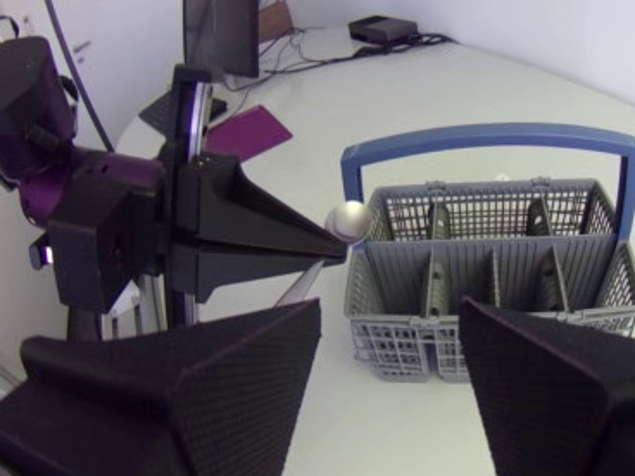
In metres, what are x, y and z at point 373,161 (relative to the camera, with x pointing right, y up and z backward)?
(0.037, 0.051, -0.254)

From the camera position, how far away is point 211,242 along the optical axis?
20.0 centimetres

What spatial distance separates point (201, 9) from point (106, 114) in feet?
5.973

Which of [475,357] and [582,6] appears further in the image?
[582,6]

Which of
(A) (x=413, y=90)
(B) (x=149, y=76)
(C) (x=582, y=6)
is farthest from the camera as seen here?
(B) (x=149, y=76)

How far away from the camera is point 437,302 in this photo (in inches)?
11.40

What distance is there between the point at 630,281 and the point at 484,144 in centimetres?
15.5

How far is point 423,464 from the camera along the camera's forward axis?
28.5cm

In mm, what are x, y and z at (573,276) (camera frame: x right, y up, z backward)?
(218, -38, -286)

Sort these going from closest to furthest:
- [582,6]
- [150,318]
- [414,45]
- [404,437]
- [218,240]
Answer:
[218,240], [404,437], [150,318], [582,6], [414,45]

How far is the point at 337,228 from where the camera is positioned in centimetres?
22.7

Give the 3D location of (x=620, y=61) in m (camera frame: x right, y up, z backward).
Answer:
(0.570, 0.340, -0.529)

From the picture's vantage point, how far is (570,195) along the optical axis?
1.023 feet

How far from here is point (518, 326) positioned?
77 millimetres

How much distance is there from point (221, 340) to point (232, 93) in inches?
45.29

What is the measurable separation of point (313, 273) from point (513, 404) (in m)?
0.141

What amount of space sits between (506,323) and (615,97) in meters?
0.789

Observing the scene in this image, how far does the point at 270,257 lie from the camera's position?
19.8 cm

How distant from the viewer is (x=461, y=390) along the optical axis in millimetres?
322

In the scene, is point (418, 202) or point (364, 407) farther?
point (418, 202)

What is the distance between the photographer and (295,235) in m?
0.194

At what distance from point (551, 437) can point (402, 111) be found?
74.3 cm

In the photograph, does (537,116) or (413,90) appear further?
(413,90)
